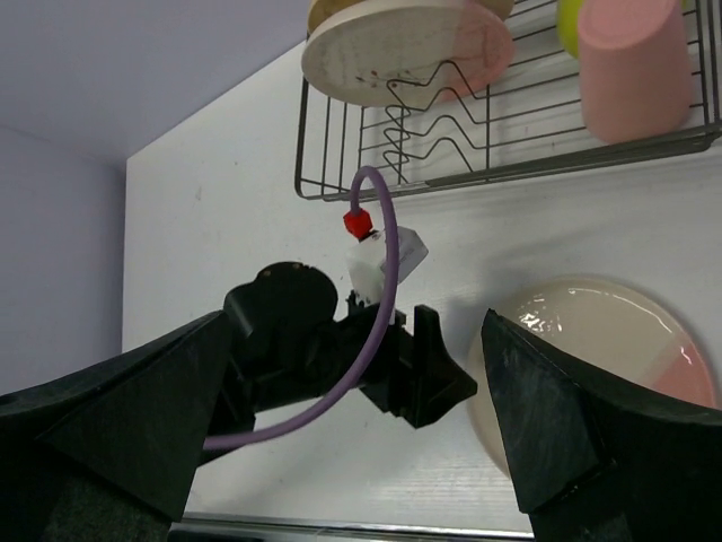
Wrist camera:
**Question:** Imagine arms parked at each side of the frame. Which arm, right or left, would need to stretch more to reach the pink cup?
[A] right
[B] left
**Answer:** [B]

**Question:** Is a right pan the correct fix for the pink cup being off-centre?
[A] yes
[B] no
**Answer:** [A]

